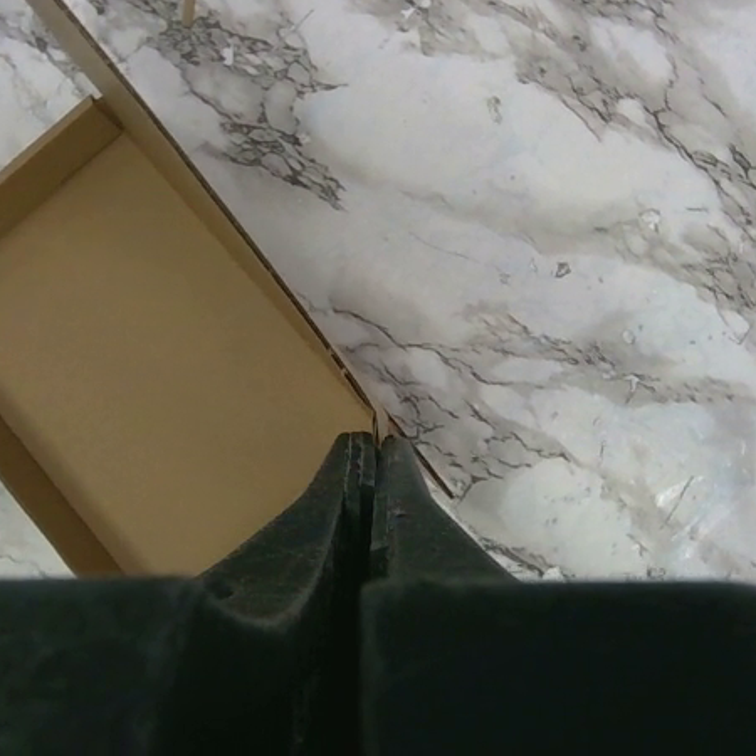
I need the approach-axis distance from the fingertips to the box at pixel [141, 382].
12.2cm

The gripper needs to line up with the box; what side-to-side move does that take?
11.4cm to the left

